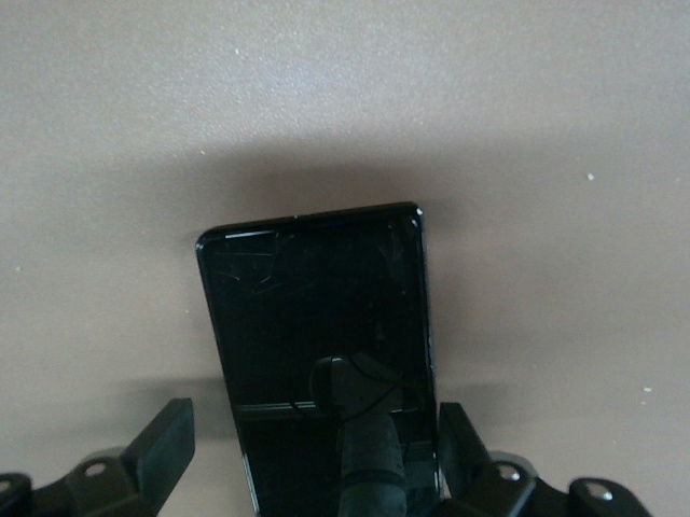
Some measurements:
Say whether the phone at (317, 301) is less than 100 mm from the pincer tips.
yep

